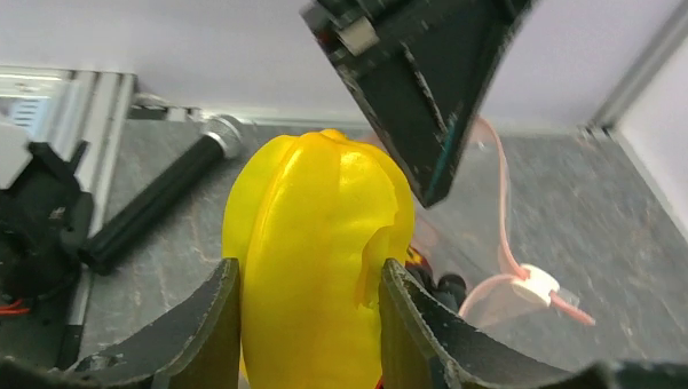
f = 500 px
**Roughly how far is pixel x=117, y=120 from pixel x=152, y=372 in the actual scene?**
59.5 cm

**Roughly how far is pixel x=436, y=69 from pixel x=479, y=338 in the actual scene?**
12.5 cm

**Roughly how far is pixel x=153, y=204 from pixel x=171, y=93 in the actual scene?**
24.4 cm

